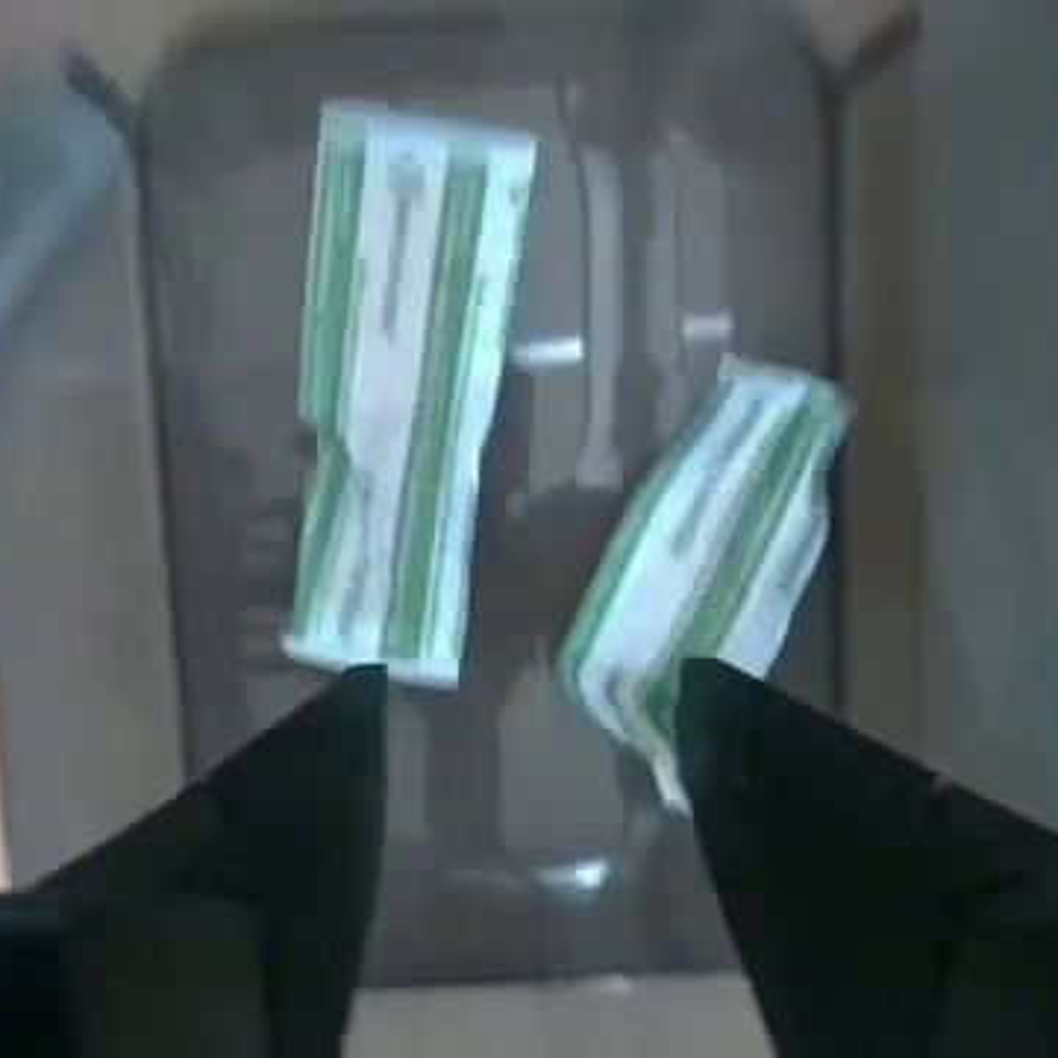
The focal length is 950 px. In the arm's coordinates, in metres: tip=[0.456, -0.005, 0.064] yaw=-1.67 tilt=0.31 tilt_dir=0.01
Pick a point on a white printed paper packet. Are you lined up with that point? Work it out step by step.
White printed paper packet: pixel (424, 180)
Spot straight below the gripper: (507, 621)
Gap right in the image ≈ -0.014 m
Gap up in the image ≈ 0.074 m
Image right, in the arm's axes = (cos(yaw), sin(yaw)) = (cos(-1.67), sin(-1.67)) = (-0.099, -0.995)
Image up, in the arm's axes = (-sin(yaw), cos(yaw)) = (0.995, -0.099)
Move = gap right * image right + gap up * image up = -0.014 * (-0.099, -0.995) + 0.074 * (0.995, -0.099) = (0.075, 0.007) m
New position = tip + move = (0.456, -0.005) + (0.075, 0.007) = (0.531, 0.002) m
Distance to move = sqrt(0.075^2 + 0.007^2) = 0.075 m
Lined up (within 0.02 m)? 0.075 >= 0.02, so no
